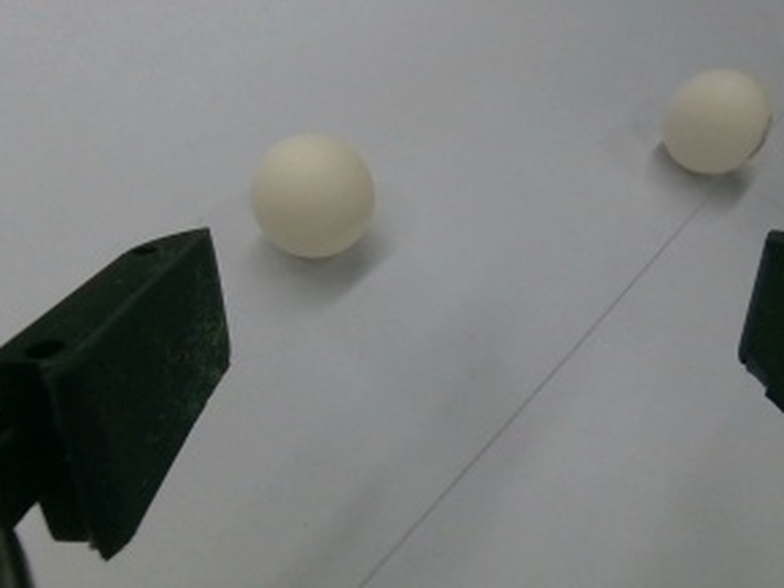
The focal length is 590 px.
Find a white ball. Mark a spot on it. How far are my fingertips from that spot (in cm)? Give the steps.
Where the fingertips would meet: pixel (472, 282), depth ≈ 10.8 cm
White ball: pixel (717, 117), depth ≈ 21.8 cm
Ahead = object depth - fingertip depth = 21.8 - 10.8 = 11.0 cm
Right of the fingertips ≈ 9.7 cm
Down from the fingertips ≈ -6.7 cm
Total distance = √(ahead² + right² + down²) = √(11.0² + 9.7² + (-6.7)²) = 16.1 cm
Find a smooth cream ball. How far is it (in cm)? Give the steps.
Location: (313, 192)
Opposite edges: (313, 136), (313, 257)
Apparent size = 257 - 136 = 121 px
True size ≈ 3.8 cm
Depth = focal length · true size / apparent size = 590 · 3.8 / 121 = 18.5 cm
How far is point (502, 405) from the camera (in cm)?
18.0
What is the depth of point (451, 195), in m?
0.227
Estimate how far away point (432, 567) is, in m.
0.152
